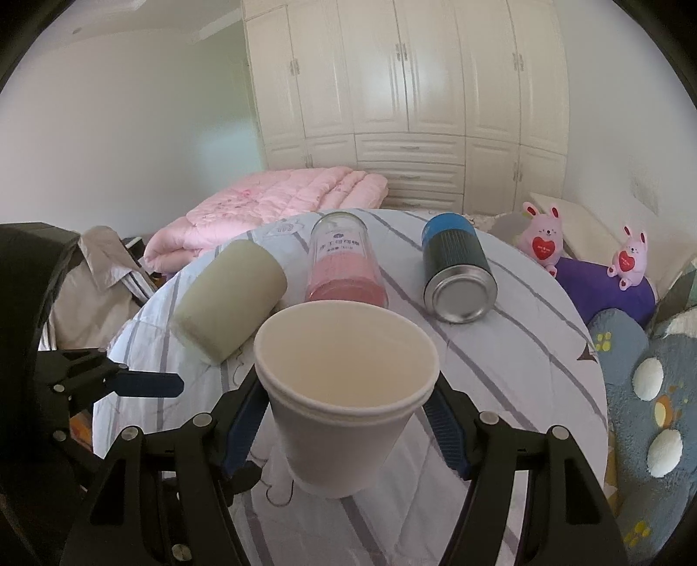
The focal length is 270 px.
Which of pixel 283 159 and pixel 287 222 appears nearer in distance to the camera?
pixel 287 222

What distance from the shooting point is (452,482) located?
0.122 metres

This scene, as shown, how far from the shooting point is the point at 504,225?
3.366ft

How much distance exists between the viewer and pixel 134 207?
176.1 centimetres

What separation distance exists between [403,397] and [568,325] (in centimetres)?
23.3

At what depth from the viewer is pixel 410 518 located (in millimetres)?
109

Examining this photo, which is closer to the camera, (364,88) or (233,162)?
(364,88)

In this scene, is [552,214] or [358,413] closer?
[358,413]

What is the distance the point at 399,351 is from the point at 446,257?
0.446 ft

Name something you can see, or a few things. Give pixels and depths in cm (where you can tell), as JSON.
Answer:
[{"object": "quilted table", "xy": [523, 348], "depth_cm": 18.8}, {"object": "white paper cup", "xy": [345, 392]}]

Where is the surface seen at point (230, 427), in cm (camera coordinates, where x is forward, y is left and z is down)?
(7.2, 3.5, 4.0)

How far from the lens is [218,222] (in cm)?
92.5

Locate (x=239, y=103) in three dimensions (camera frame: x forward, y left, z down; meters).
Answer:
(2.270, 1.172, -2.205)

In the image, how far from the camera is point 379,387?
0.287ft

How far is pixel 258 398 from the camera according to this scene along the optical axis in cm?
9.4

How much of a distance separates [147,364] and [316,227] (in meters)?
0.238

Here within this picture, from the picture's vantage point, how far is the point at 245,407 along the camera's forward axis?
0.083 m
